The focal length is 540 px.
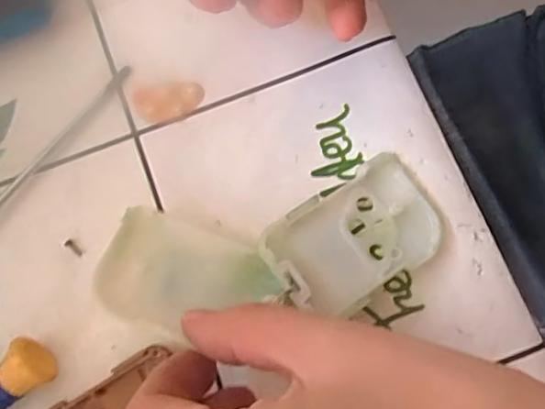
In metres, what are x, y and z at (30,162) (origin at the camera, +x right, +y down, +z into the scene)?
(-0.090, -0.015, 0.200)

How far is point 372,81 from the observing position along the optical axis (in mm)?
200

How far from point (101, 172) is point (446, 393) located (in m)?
0.140

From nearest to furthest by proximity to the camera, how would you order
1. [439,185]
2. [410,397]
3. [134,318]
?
[410,397] → [134,318] → [439,185]

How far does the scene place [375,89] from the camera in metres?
0.199

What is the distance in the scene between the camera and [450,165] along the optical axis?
19.1 cm

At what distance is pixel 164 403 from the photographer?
126 millimetres

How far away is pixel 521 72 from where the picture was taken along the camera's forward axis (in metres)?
0.363

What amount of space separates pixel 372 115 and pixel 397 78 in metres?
0.017

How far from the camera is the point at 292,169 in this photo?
195 mm

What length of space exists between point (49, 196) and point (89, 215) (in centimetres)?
1.7

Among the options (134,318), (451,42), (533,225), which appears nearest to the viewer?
(134,318)

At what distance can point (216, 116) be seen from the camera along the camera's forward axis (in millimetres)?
201

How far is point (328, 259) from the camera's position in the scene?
0.587 ft

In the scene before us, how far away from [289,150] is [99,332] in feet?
0.301

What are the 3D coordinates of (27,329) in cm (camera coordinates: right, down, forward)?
(-8.4, 4.3, 18.6)

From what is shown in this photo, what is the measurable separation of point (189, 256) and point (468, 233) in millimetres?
95

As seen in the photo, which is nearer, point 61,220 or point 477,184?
point 61,220

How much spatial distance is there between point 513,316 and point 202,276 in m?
0.104

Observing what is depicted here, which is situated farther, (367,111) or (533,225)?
(533,225)

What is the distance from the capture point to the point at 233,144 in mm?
198

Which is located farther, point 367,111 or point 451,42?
point 451,42

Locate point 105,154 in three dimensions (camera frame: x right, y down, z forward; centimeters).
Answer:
(-6.2, -1.8, 20.0)
